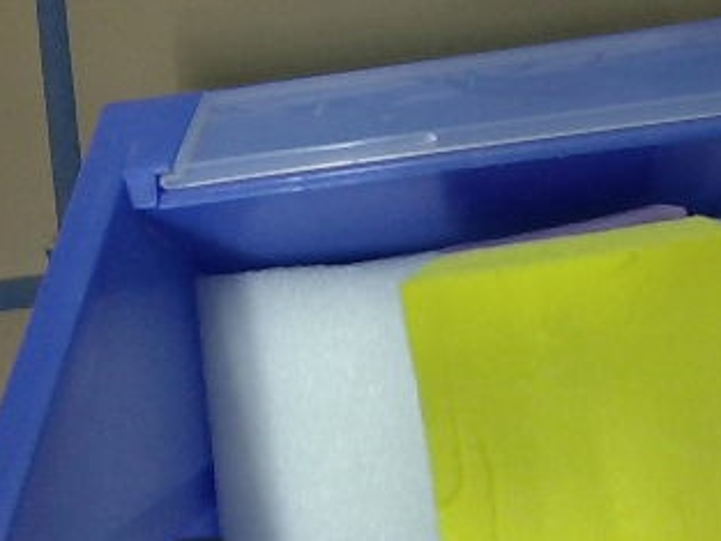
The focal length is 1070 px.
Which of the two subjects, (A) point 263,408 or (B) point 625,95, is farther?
(A) point 263,408

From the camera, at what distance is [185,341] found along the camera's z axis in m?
0.290

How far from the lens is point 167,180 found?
264 millimetres

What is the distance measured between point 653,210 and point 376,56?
104mm

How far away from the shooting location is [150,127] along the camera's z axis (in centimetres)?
27.8

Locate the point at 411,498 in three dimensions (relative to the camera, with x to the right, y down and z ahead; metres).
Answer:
(0.014, 0.059, 0.284)

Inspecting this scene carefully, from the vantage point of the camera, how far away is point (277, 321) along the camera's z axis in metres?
0.290

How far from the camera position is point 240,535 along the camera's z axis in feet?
0.955

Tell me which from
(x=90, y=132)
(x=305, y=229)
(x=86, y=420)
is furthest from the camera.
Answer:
(x=90, y=132)

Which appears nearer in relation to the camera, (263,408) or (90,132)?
(263,408)

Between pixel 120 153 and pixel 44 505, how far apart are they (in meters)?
0.091

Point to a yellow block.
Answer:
(609, 433)

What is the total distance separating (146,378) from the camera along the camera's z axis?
0.268 metres

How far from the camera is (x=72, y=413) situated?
23.5cm

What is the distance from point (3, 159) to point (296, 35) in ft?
0.331

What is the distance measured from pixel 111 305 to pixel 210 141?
0.154 feet

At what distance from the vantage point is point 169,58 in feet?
1.103

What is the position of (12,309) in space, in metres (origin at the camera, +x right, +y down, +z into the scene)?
(-0.107, 0.012, 0.346)
